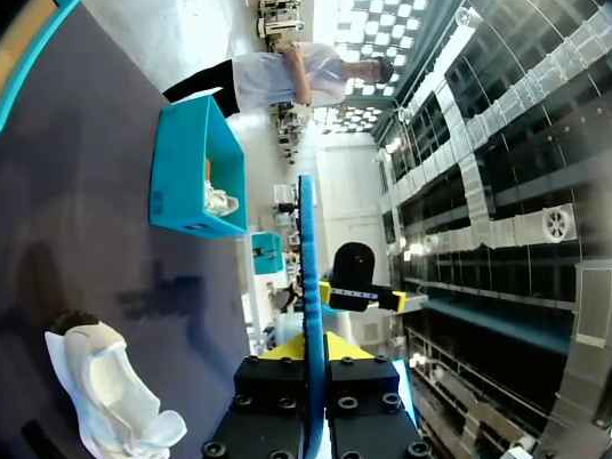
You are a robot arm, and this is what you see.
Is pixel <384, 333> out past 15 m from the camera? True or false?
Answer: false
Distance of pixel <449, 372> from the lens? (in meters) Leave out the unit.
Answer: 4.23
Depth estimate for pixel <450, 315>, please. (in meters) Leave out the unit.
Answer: 4.40
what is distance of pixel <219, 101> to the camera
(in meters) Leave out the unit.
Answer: 1.29
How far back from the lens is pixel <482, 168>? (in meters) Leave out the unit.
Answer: 3.33
